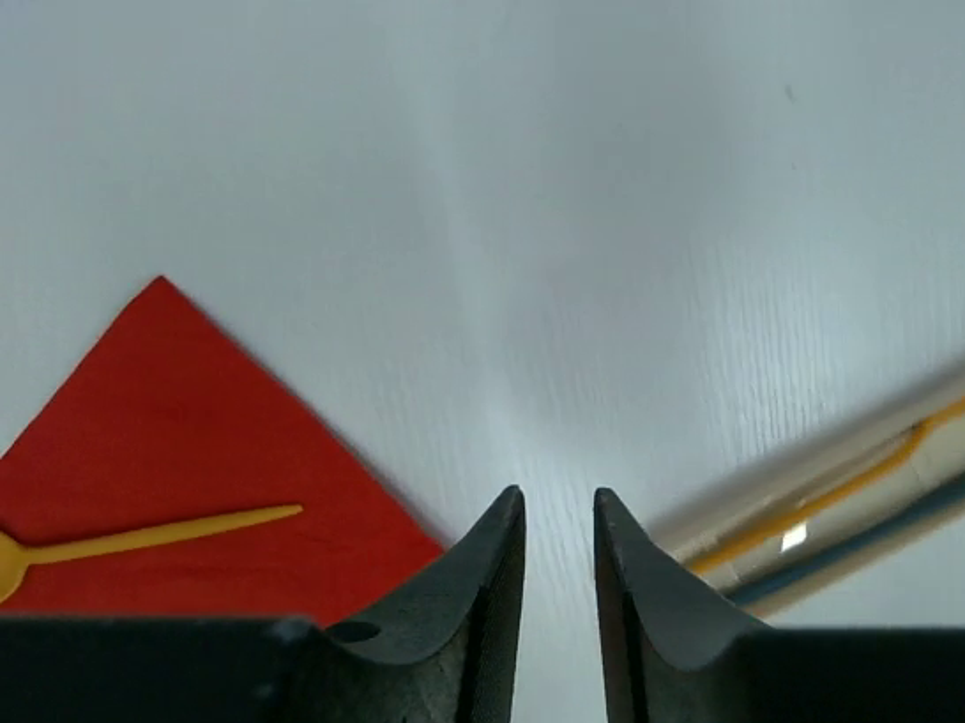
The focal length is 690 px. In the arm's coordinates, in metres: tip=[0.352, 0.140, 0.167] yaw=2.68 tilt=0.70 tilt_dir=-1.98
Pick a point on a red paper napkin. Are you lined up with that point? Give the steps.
Red paper napkin: at (167, 428)
Spot straight below the gripper: (576, 402)
Offset right in the picture ~ -0.178 m
Offset up in the picture ~ -0.014 m
Picture right, in the arm's axes = (cos(yaw), sin(yaw)) = (cos(2.68), sin(2.68)) = (-0.895, 0.445)
Picture up, in the arm's axes = (-sin(yaw), cos(yaw)) = (-0.445, -0.895)
Move = offset right * picture right + offset up * picture up = -0.178 * (-0.895, 0.445) + (-0.014) * (-0.445, -0.895) = (0.166, -0.067) m
New position = tip + move = (0.352, 0.140) + (0.166, -0.067) = (0.518, 0.073) m
Distance to move = sqrt(0.166**2 + (-0.067)**2) = 0.179 m
Lined up (within 0.02 m)? 0.179 >= 0.02, so no
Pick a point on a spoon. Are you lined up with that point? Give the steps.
Spoon: at (18, 557)
Spot straight below the gripper: (576, 402)
Offset right in the picture ~ -0.250 m
Offset up in the picture ~ -0.073 m
Picture right, in the arm's axes = (cos(yaw), sin(yaw)) = (cos(2.68), sin(2.68)) = (-0.895, 0.445)
Picture up, in the arm's axes = (-sin(yaw), cos(yaw)) = (-0.445, -0.895)
Move = offset right * picture right + offset up * picture up = -0.250 * (-0.895, 0.445) + (-0.073) * (-0.445, -0.895) = (0.256, -0.046) m
New position = tip + move = (0.352, 0.140) + (0.256, -0.046) = (0.608, 0.094) m
Distance to move = sqrt(0.256**2 + (-0.046)**2) = 0.260 m
Lined up (within 0.02 m)? 0.260 >= 0.02, so no
